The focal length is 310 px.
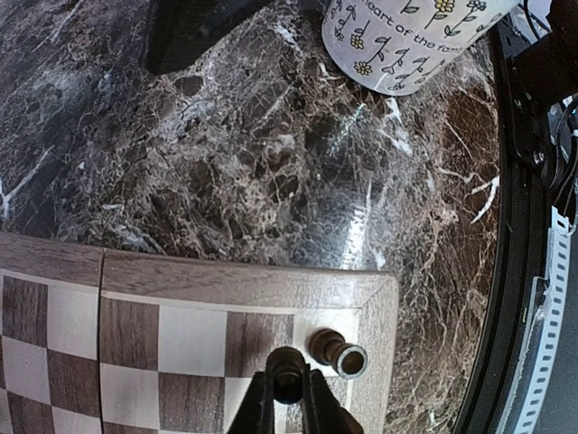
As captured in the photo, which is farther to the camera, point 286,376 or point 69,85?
point 69,85

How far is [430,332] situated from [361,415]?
74mm

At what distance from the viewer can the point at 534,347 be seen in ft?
0.62

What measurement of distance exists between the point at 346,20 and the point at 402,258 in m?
0.14

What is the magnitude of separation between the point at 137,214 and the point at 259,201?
0.217ft

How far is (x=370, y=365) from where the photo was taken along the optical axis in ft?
0.46

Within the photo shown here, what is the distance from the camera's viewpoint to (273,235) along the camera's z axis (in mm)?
165

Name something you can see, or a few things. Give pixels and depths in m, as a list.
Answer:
- board (226,282): 0.131 m

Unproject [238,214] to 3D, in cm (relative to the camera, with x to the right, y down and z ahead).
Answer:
(-2.2, -0.2, 16.3)

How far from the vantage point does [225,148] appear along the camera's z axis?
16.8cm

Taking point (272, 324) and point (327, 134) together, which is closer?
point (272, 324)

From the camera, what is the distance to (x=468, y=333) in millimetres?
181

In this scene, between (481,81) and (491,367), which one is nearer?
(491,367)

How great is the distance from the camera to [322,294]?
139 mm

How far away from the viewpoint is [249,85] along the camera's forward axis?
0.581 feet

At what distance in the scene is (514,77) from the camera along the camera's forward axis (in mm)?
223

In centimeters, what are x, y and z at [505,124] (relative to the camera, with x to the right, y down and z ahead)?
(20.2, -8.5, 22.1)

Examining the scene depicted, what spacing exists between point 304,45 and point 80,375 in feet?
0.77
